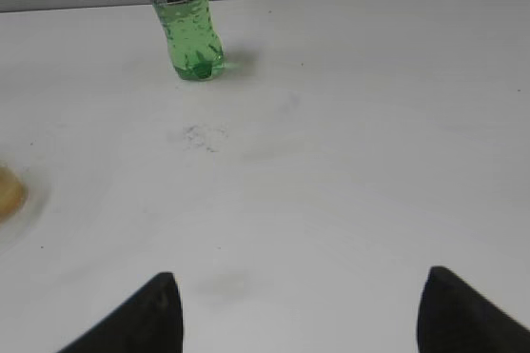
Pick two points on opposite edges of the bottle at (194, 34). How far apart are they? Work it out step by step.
Actual span ~ 5.1 cm
Endpoints: (167, 43), (213, 29)
Apparent span = sqrt((213 - 167)**2 + (43 - 29)**2) = 48 px
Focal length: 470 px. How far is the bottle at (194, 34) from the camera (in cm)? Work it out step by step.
Depth = focal length * actual span / apparent span = 470 * 5.1 / 48 = 49.9 cm
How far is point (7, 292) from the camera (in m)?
0.387
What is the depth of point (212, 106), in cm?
51.1
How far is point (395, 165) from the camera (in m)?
0.444
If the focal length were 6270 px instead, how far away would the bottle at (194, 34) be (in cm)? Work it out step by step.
Depth = focal length * actual span / apparent span = 6270 * 5.1 / 48 = 666.2 cm
